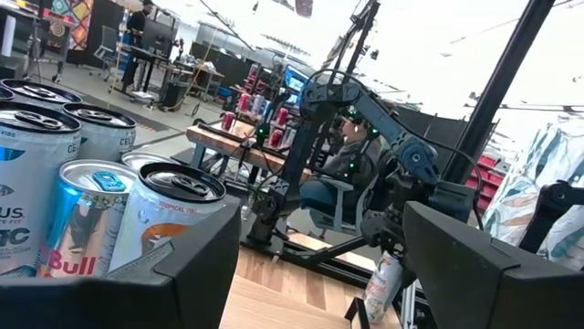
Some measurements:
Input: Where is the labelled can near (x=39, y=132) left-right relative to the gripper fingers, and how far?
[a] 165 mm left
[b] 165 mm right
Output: a
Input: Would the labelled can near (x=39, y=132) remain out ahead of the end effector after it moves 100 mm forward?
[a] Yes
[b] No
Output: b
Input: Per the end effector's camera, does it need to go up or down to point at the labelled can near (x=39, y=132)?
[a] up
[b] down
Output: a
